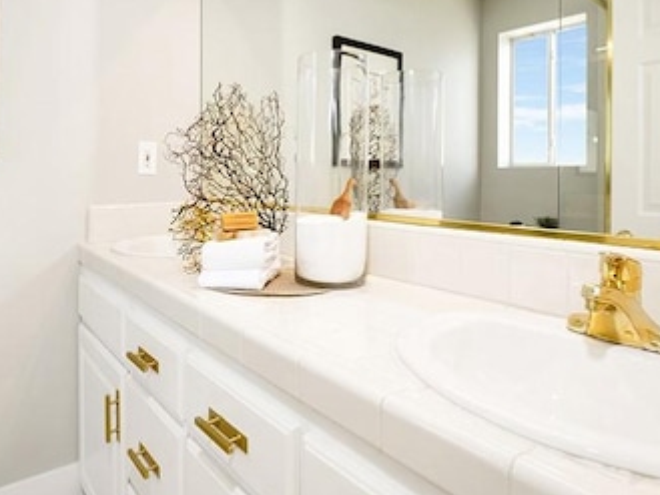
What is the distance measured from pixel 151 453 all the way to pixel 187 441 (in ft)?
0.67

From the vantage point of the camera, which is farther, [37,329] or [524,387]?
[37,329]

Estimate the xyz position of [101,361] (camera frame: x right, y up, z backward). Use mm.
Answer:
(-653, -313, -1413)

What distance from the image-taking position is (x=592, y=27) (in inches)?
34.9

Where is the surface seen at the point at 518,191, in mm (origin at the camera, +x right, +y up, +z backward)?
(367, 121, -1036)

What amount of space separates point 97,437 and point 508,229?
127 cm

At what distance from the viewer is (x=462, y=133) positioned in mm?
1116

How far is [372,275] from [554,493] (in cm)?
87

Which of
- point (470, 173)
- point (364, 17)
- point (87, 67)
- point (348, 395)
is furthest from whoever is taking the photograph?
point (87, 67)

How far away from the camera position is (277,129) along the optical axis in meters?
1.61

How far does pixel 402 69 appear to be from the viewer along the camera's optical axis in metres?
1.22

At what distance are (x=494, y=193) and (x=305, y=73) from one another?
747 mm

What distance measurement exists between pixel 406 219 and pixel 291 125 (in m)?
0.55

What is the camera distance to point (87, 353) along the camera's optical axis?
1.54 metres

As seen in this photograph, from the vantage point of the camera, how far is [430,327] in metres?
0.83

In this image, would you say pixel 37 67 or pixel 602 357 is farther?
pixel 37 67

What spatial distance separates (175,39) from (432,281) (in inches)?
51.6

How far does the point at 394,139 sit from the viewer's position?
1.30 m

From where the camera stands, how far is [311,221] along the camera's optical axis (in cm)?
114

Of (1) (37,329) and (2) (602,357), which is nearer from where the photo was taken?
(2) (602,357)

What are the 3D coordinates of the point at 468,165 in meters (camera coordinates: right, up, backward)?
(0.29, 0.19, -1.11)

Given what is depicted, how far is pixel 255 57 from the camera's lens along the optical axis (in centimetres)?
168

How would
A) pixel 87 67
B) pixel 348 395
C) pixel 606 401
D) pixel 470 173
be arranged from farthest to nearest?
pixel 87 67 > pixel 470 173 > pixel 606 401 > pixel 348 395
